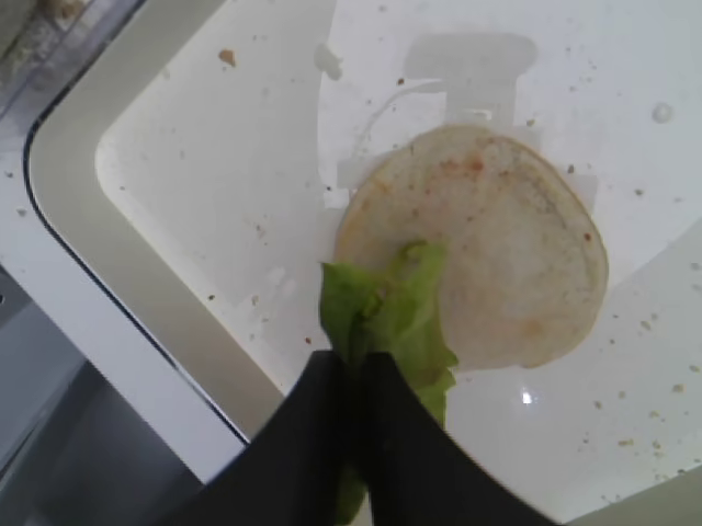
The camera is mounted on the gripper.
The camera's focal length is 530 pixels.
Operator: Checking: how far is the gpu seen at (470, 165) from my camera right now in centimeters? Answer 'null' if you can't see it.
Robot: null
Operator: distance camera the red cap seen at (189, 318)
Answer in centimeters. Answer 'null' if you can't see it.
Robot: null
Operator: So how far away from us is point (205, 146) in this picture in centimeters?
Robot: 19.8 centimetres
Operator: Where in the image can you see any tray? Answer 'null' if you can't see it.
Robot: (133, 252)
Operator: Is point (468, 446) at less than 9.9 centimetres from the camera? (Y/N)
Robot: N
